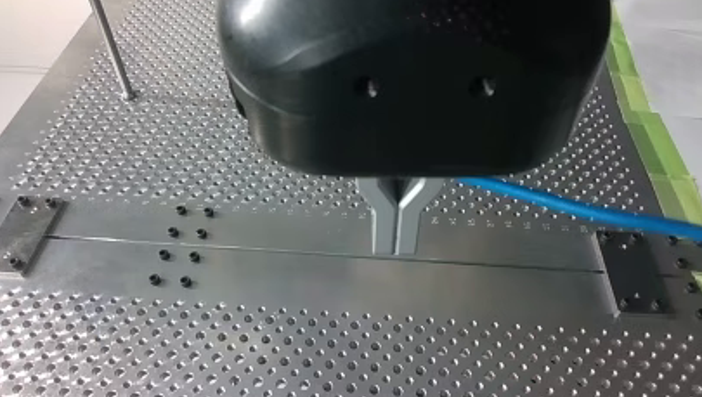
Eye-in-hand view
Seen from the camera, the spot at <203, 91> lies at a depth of 72.2 cm.
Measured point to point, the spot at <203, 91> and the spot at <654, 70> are 64.9 cm apart.
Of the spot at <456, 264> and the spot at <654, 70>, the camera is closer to the spot at <456, 264>.
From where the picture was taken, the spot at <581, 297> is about 51.1 cm away.
